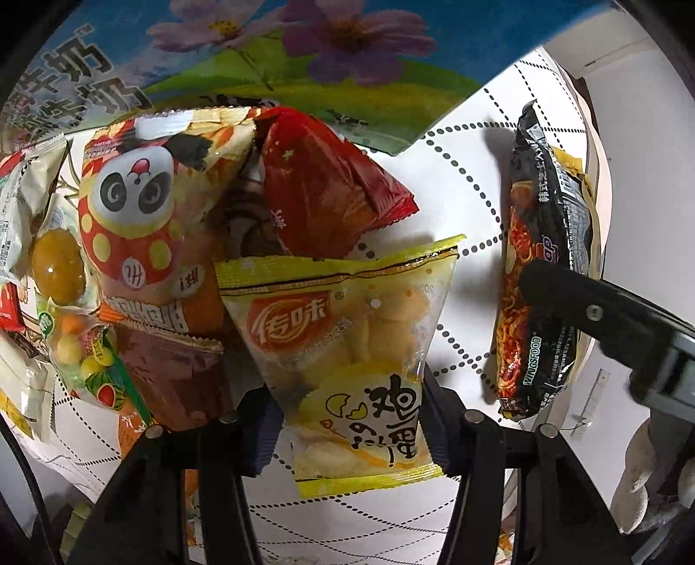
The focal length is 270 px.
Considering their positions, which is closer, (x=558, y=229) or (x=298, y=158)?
(x=298, y=158)

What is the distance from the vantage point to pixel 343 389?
0.08 m

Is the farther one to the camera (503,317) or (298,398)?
(503,317)

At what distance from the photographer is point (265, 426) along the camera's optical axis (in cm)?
7.7

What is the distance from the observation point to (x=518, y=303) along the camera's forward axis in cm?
12.8

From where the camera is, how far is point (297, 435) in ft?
0.30

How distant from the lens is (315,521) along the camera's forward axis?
0.542 feet

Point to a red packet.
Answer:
(322, 187)

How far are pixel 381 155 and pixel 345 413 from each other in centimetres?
12.4

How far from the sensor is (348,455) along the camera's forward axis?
0.09 metres

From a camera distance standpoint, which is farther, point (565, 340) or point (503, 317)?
point (503, 317)

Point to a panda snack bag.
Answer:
[148,226]

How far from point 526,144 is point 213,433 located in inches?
8.01

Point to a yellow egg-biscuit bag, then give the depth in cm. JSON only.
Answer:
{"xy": [348, 348], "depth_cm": 8.2}

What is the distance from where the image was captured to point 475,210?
0.456 feet

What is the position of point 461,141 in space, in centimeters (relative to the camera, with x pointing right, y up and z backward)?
(6.9, 9.2, -13.2)

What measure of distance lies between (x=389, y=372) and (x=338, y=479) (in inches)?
2.35

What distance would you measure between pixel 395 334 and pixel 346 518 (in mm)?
199

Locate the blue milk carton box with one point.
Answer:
(243, 57)

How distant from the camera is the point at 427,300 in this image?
0.265 ft

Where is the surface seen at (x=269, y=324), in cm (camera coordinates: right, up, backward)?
(-2.4, -0.9, -7.9)
